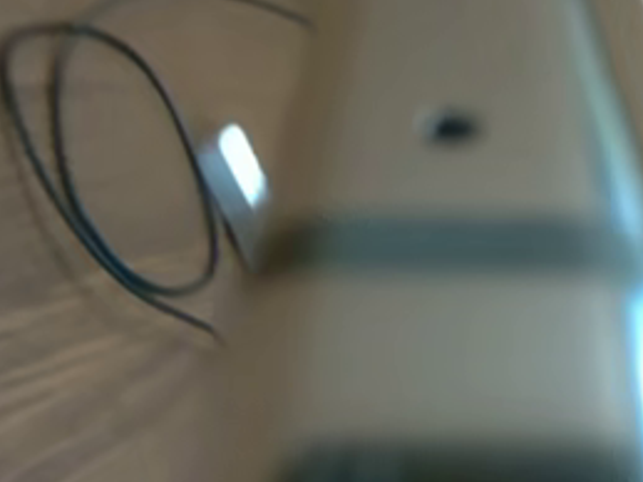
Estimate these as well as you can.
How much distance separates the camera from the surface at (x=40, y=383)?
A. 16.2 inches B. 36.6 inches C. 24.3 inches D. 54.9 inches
A.
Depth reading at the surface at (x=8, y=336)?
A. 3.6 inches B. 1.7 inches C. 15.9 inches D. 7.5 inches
C.
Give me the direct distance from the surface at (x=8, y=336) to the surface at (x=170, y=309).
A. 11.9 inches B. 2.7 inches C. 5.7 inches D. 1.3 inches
C.
